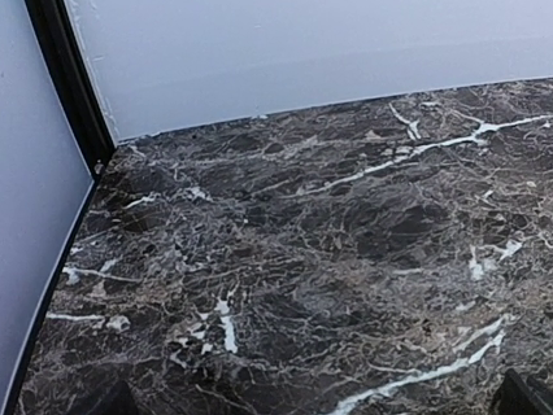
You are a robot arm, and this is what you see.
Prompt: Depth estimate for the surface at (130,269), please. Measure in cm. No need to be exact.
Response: 30 cm

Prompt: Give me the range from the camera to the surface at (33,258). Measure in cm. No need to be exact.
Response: 34 cm

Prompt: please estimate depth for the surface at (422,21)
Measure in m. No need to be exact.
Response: 0.41 m

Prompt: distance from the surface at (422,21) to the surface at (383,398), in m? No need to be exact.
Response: 0.37 m

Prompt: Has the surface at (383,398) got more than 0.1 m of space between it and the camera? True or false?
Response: True

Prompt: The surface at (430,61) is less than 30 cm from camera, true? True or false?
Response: False

